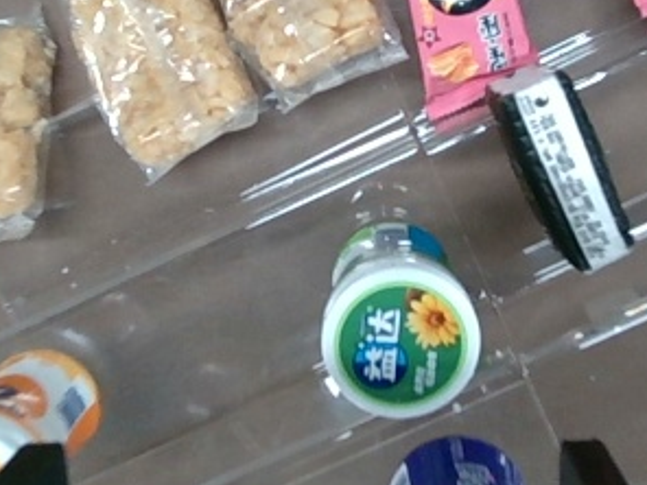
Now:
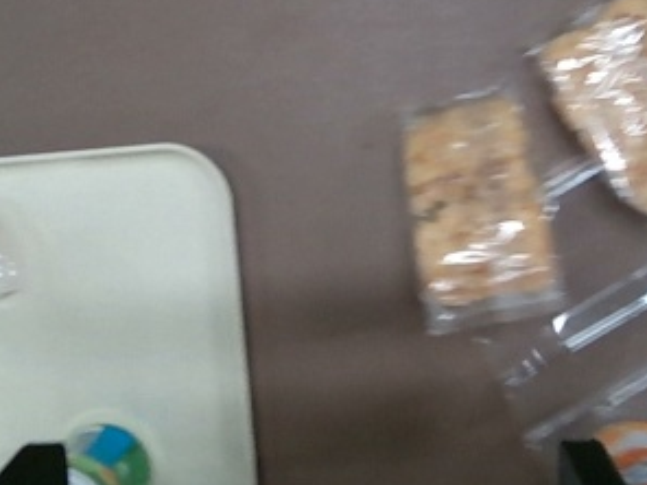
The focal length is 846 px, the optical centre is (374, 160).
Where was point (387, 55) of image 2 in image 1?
out of view
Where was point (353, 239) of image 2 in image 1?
out of view
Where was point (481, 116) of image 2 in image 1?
out of view
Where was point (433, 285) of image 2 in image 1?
out of view
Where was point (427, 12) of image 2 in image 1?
out of view
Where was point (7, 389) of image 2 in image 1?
out of view
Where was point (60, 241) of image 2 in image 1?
out of view
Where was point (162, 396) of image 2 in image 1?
out of view
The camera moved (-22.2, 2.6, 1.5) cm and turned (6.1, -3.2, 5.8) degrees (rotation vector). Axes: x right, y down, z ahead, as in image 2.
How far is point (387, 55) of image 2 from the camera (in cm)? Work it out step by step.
In image 1: out of view, so can't triangulate
Depth by eye ≈ 44.2 cm
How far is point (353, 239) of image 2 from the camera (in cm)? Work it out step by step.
In image 1: out of view, so can't triangulate
Depth by eye ≈ 44.5 cm
